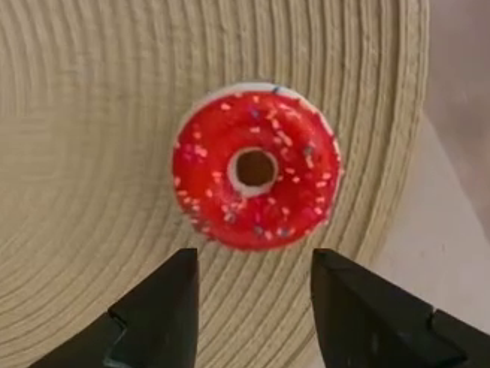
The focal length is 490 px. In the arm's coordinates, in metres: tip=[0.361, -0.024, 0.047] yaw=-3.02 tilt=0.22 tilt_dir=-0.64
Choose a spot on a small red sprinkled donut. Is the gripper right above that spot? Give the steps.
Small red sprinkled donut: at (256, 159)
Spot straight below the gripper: (273, 236)
Gap right in the picture ≈ -0.005 m
Gap up in the picture ≈ 0.022 m
Picture right, in the arm's axes = (cos(yaw), sin(yaw)) = (cos(-3.02), sin(-3.02)) = (-0.993, -0.121)
Picture up, in the arm's axes = (-sin(yaw), cos(yaw)) = (0.121, -0.993)
Move = gap right × picture right + gap up × picture up = -0.005 × (-0.993, -0.121) + 0.022 × (0.121, -0.993) = (0.008, -0.021) m
Target = tip + move = (0.361, -0.024) + (0.008, -0.021) = (0.369, -0.045) m
Distance to move = √(0.008² + (-0.021)²) = 0.022 m
Lined up (within 0.02 m)? 0.022 ≥ 0.02, so no
